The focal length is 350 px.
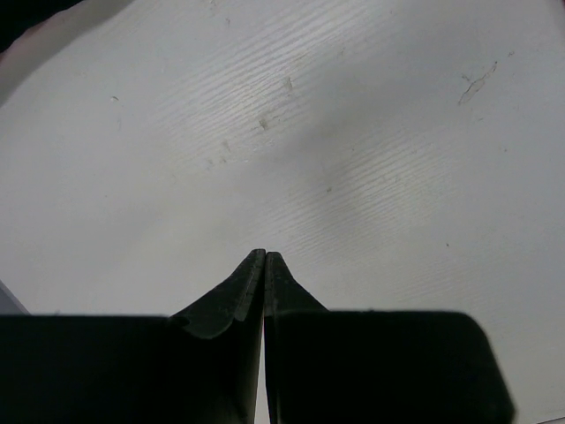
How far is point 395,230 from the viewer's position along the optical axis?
24.3cm

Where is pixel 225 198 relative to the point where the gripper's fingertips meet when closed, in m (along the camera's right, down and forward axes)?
(-0.033, -0.031, 0.100)

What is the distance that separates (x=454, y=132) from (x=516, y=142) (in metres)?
0.039

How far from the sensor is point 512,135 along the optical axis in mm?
211

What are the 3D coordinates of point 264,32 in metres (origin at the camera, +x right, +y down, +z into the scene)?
(-0.009, -0.112, 0.206)

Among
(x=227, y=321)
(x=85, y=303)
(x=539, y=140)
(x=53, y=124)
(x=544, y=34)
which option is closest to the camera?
(x=227, y=321)

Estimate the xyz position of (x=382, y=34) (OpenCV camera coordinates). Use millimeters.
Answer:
(60, -107, 199)

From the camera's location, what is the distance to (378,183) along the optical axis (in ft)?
0.761

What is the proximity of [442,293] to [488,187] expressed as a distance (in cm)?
8.5

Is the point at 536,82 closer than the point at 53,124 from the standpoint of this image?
Yes

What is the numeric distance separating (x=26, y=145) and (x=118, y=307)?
14.8 centimetres

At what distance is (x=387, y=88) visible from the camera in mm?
210

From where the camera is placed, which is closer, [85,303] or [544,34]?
[544,34]

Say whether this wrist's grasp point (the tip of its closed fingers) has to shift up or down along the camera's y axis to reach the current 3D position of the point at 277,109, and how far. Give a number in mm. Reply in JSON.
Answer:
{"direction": "up", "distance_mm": 87}

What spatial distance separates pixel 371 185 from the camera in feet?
0.765

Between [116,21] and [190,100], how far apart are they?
0.064 m

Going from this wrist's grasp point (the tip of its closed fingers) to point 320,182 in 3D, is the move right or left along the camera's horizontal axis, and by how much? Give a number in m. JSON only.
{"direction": "right", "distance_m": 0.034}

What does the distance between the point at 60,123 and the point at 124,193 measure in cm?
6.5

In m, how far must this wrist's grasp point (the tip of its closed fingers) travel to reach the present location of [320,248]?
0.112

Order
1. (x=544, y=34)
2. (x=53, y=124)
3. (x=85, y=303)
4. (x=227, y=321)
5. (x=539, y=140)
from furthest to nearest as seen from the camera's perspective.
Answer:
(x=85, y=303)
(x=53, y=124)
(x=539, y=140)
(x=544, y=34)
(x=227, y=321)

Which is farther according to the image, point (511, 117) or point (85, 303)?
point (85, 303)

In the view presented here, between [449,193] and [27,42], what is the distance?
0.972 ft

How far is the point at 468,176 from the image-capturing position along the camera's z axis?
223mm

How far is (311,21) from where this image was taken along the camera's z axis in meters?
0.201

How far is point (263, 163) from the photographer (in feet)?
0.776

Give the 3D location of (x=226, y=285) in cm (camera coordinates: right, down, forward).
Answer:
(-1.5, 2.0, 10.1)

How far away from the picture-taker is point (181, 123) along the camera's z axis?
0.233m
